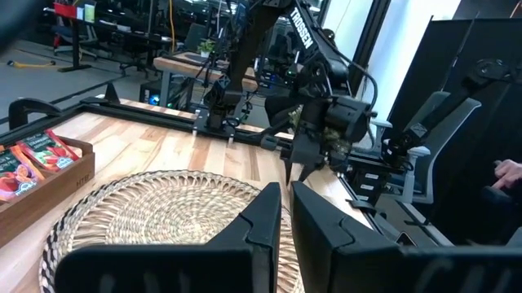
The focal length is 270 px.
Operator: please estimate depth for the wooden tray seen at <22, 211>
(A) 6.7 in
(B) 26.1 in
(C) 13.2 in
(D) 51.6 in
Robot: C
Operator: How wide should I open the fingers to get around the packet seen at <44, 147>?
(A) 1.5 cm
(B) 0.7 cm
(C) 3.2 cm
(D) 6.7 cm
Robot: D
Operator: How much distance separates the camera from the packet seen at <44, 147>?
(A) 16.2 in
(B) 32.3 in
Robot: A
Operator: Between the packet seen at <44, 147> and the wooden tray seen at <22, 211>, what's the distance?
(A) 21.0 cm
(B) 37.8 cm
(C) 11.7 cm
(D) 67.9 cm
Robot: C
